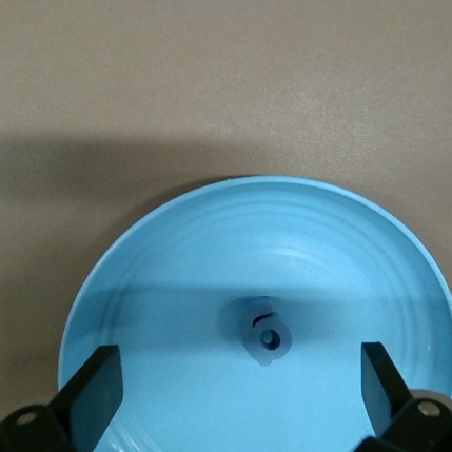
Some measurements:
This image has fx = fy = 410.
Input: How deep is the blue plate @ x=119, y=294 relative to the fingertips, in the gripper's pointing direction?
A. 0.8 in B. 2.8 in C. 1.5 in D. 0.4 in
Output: C.
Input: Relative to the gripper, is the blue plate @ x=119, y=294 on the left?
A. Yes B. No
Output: A.
